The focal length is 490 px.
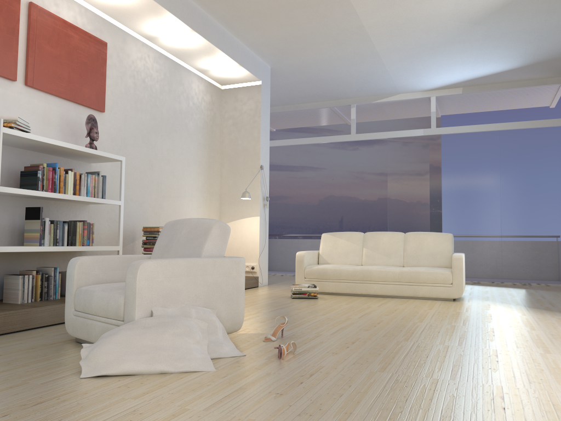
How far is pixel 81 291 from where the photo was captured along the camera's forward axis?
10.6 feet

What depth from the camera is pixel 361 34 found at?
6740mm

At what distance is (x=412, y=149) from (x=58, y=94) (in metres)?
6.50

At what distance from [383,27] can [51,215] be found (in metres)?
4.74

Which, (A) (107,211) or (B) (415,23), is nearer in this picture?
(A) (107,211)

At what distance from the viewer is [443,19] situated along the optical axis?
6271 millimetres

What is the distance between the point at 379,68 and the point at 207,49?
120 inches

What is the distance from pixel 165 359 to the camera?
2541mm

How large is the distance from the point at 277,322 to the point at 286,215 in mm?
10264

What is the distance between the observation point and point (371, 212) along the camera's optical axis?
1524 cm

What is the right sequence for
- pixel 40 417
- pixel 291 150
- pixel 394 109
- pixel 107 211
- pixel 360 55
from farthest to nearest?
pixel 291 150, pixel 394 109, pixel 360 55, pixel 107 211, pixel 40 417

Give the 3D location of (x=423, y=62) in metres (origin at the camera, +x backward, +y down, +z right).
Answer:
(-7.77, -2.36, 2.28)

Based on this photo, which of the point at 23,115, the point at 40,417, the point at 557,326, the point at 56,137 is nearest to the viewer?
the point at 40,417

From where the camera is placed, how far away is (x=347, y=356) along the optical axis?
2.95m

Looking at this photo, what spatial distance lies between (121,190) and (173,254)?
1825 mm

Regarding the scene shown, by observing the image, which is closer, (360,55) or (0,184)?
(0,184)

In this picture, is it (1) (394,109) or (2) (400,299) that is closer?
(2) (400,299)

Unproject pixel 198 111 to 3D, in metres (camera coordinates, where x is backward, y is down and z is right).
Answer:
(-7.27, -1.48, -1.23)

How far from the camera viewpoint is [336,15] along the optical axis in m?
6.20

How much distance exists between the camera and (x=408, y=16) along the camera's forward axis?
20.3 feet

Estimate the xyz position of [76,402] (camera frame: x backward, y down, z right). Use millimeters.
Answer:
(-2058, 811, -864)

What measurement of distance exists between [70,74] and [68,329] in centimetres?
283

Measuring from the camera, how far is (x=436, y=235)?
21.7ft
